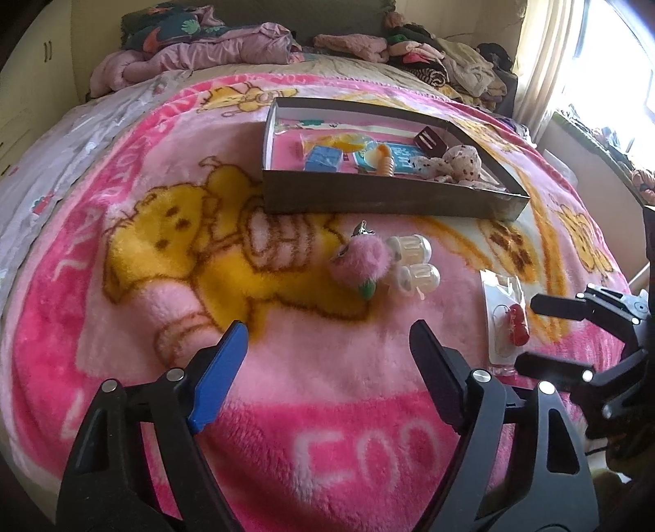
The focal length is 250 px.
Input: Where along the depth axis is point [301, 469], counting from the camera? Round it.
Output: 9 cm
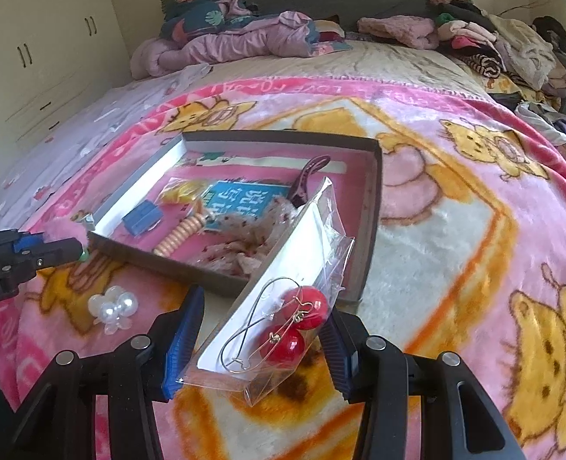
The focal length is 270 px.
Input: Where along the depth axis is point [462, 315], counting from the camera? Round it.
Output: 17 cm
